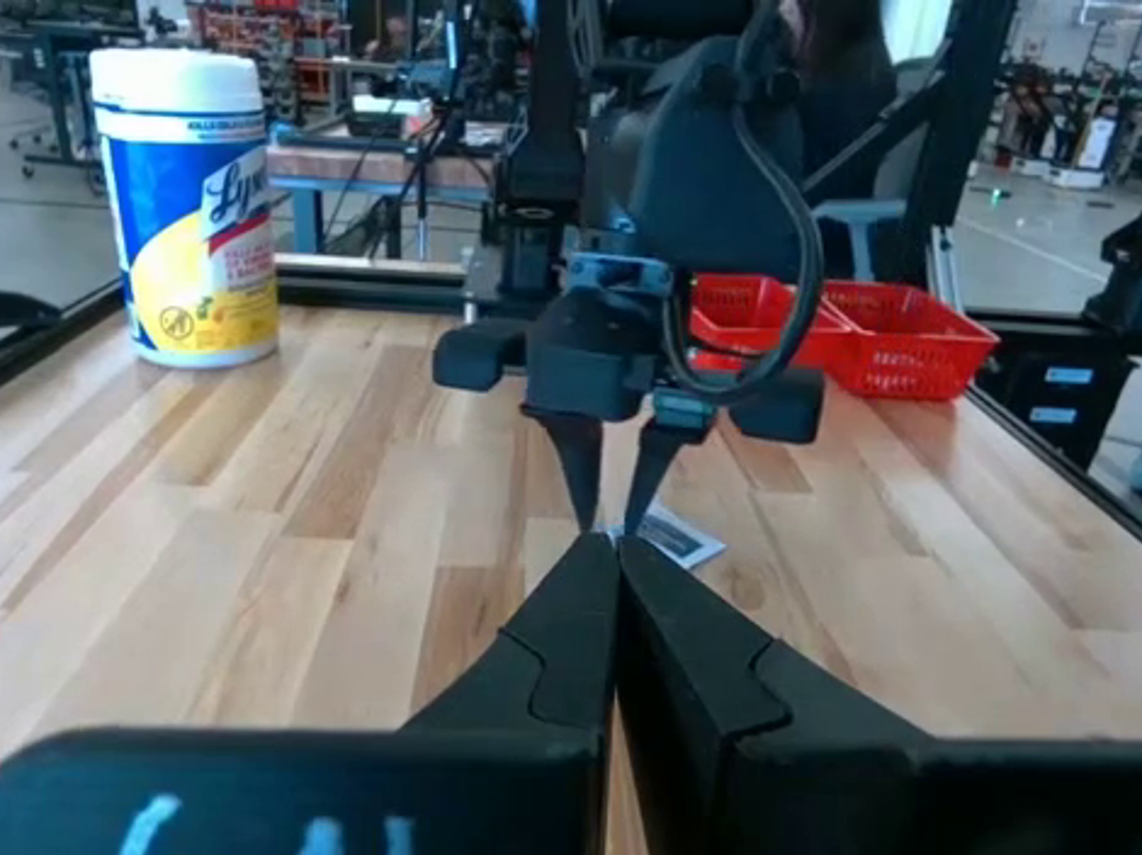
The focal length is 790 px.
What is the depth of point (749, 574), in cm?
40.2
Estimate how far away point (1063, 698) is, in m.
0.33
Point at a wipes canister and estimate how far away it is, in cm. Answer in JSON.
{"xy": [176, 98], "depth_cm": 50.1}
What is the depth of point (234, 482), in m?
0.45
